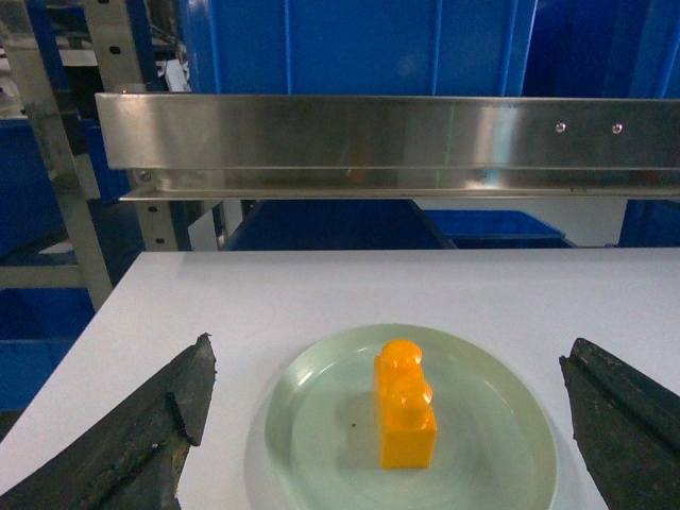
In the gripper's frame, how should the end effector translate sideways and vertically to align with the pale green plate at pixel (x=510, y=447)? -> Right 3.7 inches, down 6.7 inches
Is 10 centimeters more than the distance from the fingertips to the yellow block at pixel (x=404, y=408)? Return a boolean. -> False
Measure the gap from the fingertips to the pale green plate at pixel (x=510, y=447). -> 8.7 inches
